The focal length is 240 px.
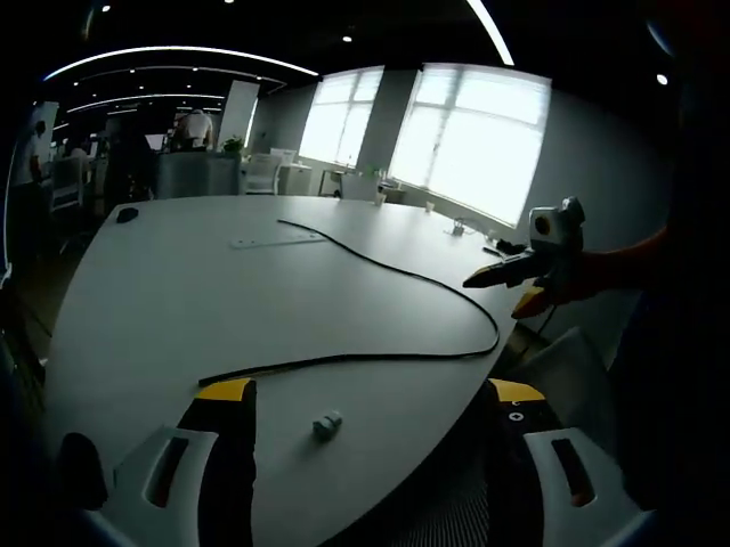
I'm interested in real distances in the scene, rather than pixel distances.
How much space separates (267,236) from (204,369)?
48.0 centimetres

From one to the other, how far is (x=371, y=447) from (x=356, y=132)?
419.4 cm

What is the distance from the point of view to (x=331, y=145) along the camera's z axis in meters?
3.955

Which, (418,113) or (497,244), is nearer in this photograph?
(497,244)

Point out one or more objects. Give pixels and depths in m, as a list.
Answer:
- gland [327, 425]: 0.215 m

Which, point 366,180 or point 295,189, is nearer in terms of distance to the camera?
point 366,180

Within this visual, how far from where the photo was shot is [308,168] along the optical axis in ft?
11.661

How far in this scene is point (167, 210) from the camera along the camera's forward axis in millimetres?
631

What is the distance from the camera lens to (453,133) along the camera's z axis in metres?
2.460

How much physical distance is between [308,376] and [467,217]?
2.651 meters

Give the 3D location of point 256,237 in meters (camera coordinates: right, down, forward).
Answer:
(-0.317, -0.109, 0.619)

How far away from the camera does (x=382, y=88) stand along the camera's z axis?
116.29 inches

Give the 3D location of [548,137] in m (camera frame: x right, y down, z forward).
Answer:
(1.816, -1.416, 1.638)

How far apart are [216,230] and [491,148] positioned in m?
2.746

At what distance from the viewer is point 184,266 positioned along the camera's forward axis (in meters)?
0.397

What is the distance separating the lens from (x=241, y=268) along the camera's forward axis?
459mm

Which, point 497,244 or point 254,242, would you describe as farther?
point 497,244

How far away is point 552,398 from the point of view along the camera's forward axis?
0.744ft
